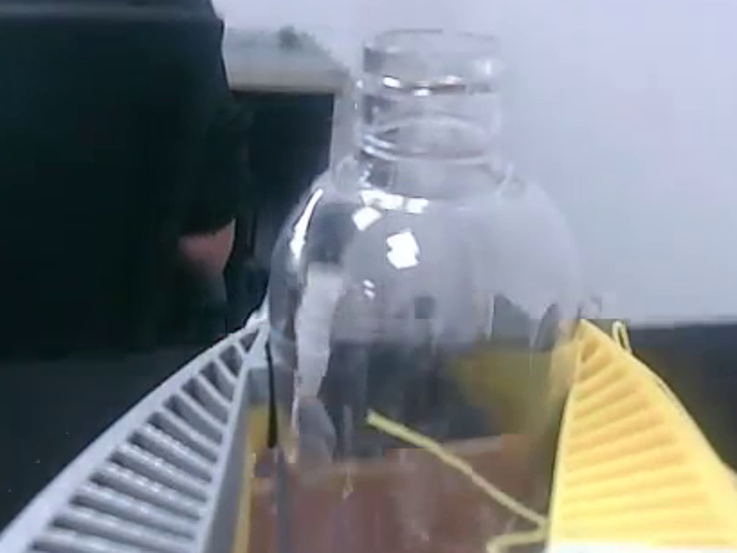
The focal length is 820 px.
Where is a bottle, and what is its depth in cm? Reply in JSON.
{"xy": [424, 292], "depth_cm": 10.4}
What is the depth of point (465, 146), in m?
0.103
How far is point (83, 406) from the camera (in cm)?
42.1
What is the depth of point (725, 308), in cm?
97.7
